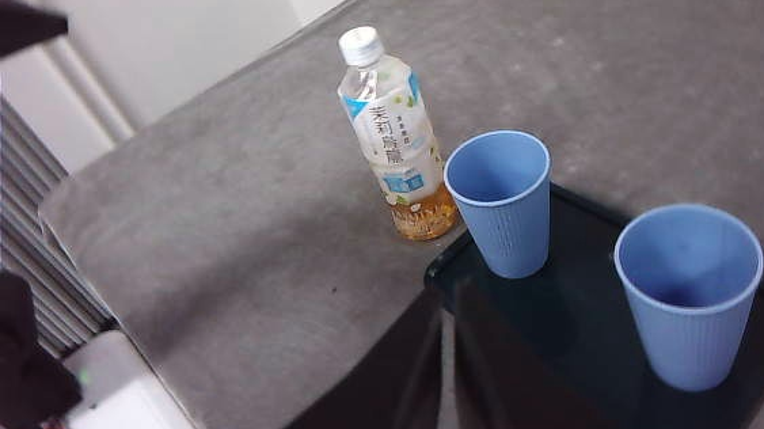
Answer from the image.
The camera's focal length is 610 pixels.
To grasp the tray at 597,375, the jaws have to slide right.
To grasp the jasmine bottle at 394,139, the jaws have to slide left.
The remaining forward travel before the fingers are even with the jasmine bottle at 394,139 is 14 in.
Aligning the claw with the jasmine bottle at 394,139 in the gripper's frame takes 2 in left and 4 in down.
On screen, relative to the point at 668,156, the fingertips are lower.
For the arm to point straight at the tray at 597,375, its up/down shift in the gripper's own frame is 9 in down.
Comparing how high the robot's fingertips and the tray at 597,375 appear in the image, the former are higher.
